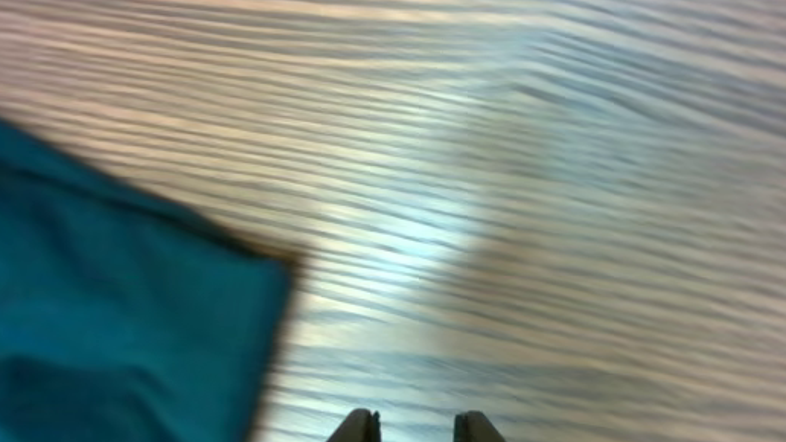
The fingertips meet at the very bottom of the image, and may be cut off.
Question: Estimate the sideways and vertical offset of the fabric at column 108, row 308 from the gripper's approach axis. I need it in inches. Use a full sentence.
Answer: To center the fabric at column 108, row 308 on the tool axis, the gripper moves 4.7 in left and 1.0 in down.

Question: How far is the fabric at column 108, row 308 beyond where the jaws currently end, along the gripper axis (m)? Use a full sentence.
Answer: In the gripper's forward direction, the gap from the tips to the fabric at column 108, row 308 measures 0.091 m.

